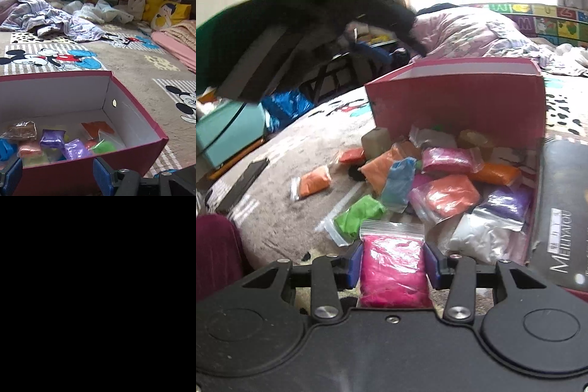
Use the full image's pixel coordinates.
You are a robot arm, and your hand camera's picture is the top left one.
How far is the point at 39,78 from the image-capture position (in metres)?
0.347

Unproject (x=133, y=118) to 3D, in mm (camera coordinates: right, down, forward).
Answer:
(66, 37, 352)

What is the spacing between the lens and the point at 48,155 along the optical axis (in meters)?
0.304

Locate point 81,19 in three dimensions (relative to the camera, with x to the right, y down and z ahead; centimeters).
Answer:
(-8.3, -46.3, 108.6)

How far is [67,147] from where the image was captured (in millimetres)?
310

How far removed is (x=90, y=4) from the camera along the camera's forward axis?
4.577ft

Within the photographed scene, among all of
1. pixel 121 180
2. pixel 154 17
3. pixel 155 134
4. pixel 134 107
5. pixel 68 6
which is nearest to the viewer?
pixel 121 180

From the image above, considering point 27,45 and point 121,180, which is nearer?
point 121,180

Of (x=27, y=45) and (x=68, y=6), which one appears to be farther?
(x=68, y=6)

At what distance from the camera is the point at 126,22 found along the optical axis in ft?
4.619

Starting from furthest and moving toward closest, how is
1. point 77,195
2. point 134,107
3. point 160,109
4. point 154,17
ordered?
1. point 154,17
2. point 160,109
3. point 134,107
4. point 77,195

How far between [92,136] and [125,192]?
28.5 cm

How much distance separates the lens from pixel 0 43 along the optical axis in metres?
0.718

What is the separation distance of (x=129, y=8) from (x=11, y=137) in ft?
5.477

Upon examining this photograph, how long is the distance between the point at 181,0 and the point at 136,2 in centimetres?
42.0

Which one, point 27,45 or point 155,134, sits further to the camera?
point 27,45

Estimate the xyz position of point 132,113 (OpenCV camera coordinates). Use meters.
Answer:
(0.064, 0.027, 0.353)

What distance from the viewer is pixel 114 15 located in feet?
4.381

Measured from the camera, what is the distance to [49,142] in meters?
0.299

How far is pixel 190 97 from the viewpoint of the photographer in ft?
2.109

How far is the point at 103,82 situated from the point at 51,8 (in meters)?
0.855

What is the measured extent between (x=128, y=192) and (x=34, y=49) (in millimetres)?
724

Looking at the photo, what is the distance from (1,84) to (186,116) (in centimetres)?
49.5
